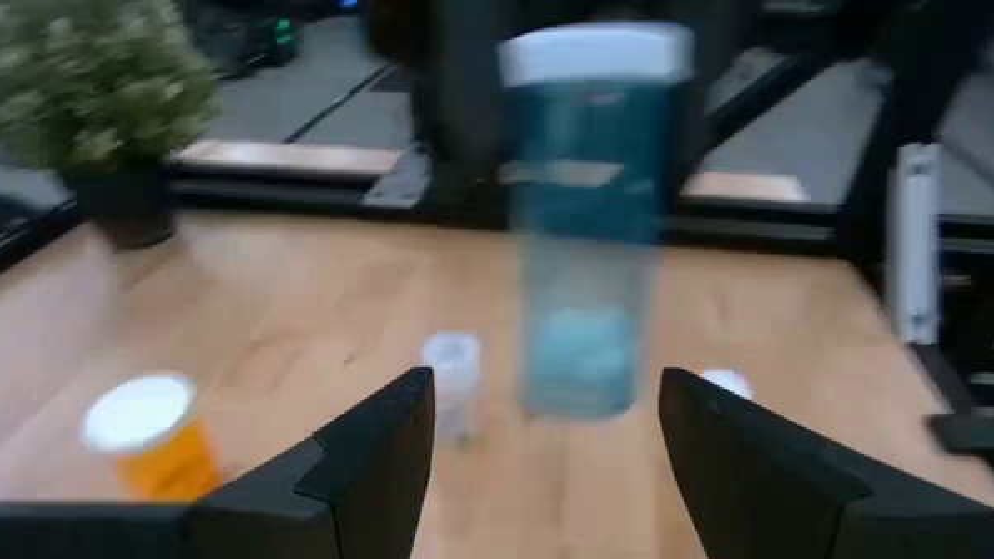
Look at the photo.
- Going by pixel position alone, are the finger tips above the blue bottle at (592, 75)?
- No.
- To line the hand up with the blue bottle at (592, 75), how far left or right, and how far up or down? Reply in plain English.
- The alignment correction needed for the blue bottle at (592, 75) in the gripper frame is 0.8 centimetres right and 6.1 centimetres up.
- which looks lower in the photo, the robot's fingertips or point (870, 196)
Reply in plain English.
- In the photo, the robot's fingertips appear lower than point (870, 196).
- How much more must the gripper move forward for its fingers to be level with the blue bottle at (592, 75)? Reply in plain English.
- The forward distance from the fingertips along the gripper's pointing direction to the blue bottle at (592, 75) is 1.0 centimetres.
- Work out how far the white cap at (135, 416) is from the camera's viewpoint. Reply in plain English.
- The distance between the lens and the white cap at (135, 416) is 24.5 centimetres.
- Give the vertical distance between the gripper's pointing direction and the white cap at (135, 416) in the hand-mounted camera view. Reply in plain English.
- In the tool frame, the up-or-down offset from the tool line to the white cap at (135, 416) is 7.5 centimetres down.
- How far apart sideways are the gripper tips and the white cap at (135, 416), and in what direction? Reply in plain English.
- The horizontal offset in the image from the tool tip to the white cap at (135, 416) is 17.4 centimetres left.
